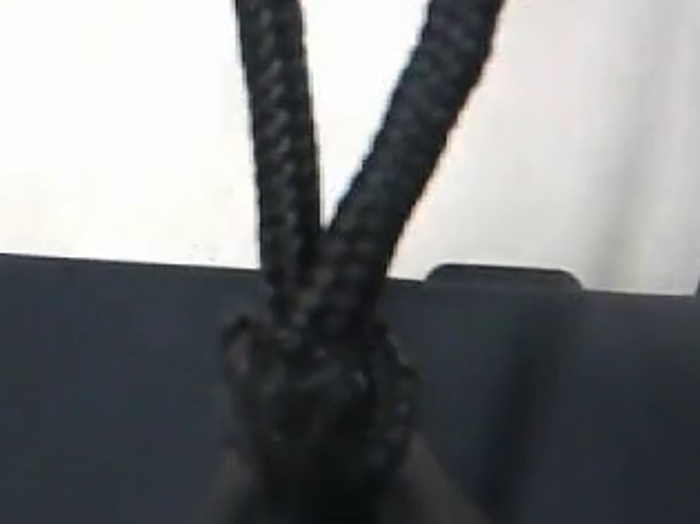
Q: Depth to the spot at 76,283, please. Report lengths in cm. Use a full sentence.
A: The estimated depth of the spot at 76,283 from the camera is 21.3 cm.
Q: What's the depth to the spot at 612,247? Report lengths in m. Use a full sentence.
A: From the viewpoint of this photo, the spot at 612,247 is 0.272 m away.
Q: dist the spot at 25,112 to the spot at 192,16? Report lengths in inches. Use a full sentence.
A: Between the spot at 25,112 and the spot at 192,16, the distance is 2.3 in.
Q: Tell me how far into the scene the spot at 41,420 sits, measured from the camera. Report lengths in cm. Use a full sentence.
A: From the viewpoint of this photo, the spot at 41,420 is 20.0 cm away.
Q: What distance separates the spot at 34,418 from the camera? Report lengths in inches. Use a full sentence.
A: The camera sees the spot at 34,418 at a depth of 7.9 in.
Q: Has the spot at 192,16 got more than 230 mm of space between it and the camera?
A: yes
